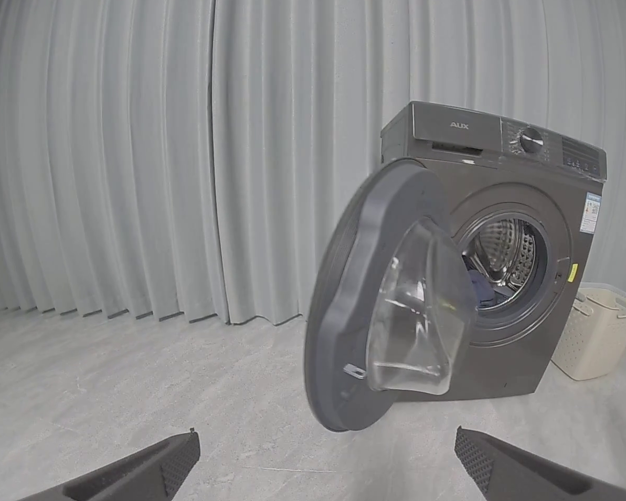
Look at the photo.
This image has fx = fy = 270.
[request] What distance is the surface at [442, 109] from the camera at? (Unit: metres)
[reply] 0.536 m.
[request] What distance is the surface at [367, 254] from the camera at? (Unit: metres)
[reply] 0.285 m.
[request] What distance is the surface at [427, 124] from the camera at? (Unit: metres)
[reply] 0.541 m.
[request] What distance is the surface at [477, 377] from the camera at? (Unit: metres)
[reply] 0.701 m.
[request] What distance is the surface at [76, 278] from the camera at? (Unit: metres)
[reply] 1.223 m.
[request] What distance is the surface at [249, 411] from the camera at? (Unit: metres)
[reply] 0.737 m.
